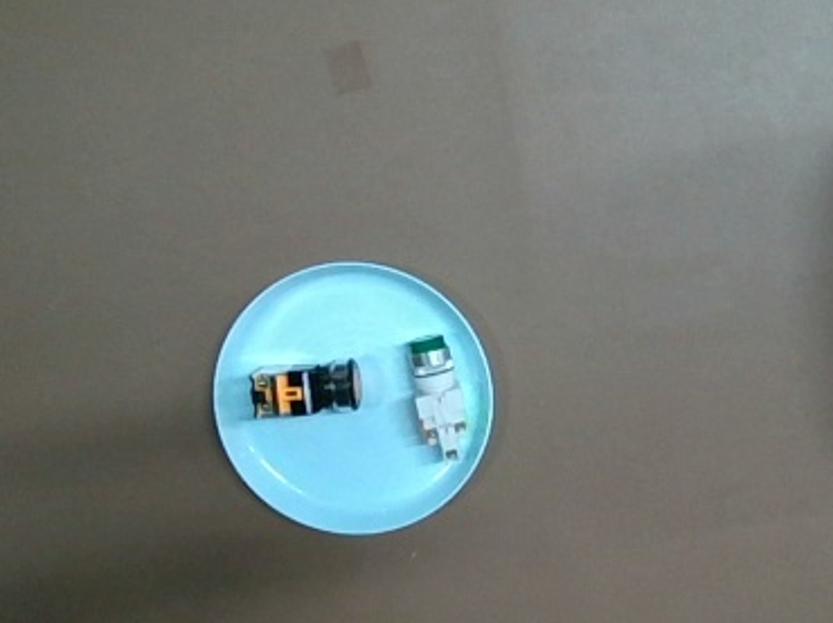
Prompt: will need to grip the light blue plate seen at x=359, y=471, how wide is it
Use inches. Format: JSON
Response: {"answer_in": 7.3}

Prompt: From the camera, how far is the light blue plate seen at x=359, y=471 in inches? Format: JSON
Response: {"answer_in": 23.6}

